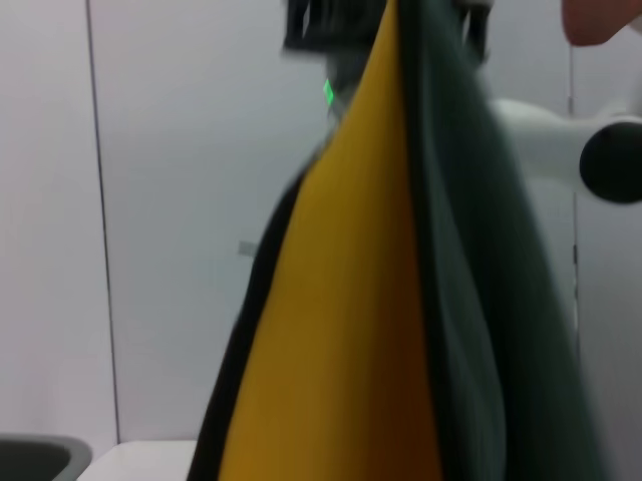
camera range to the spot at pixel [128, 129] (millimetres) ... 816
less depth (the spot at pixel [602, 383] vs the spot at pixel [55, 150]) ... spot at pixel [55, 150]
the spot at pixel [547, 16] depth (from camera) (millimetres) ... 910
camera proximity the spot at pixel [106, 330] vs the spot at pixel [632, 463] ... spot at pixel [106, 330]
distance camera to the spot at pixel [94, 212] (millimetres) ... 811
